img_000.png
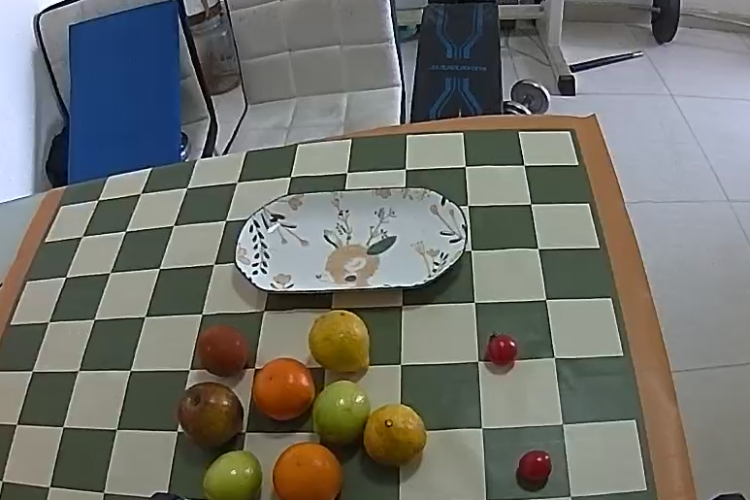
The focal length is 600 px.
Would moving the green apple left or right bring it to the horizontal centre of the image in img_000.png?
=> Right
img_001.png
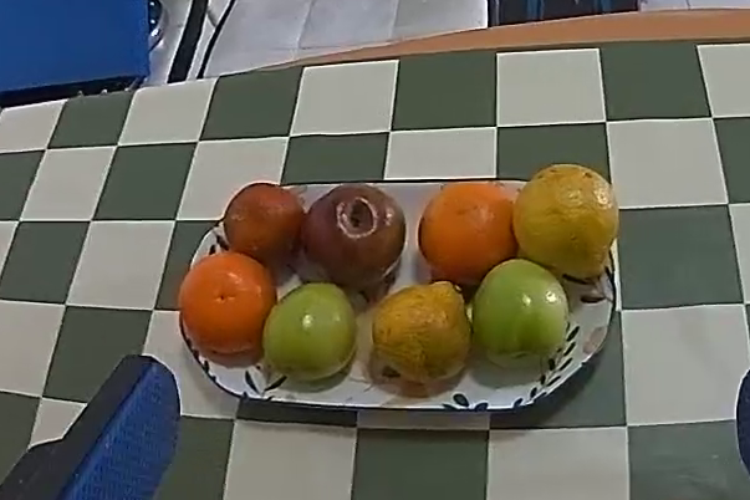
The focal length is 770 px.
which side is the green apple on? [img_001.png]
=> Right
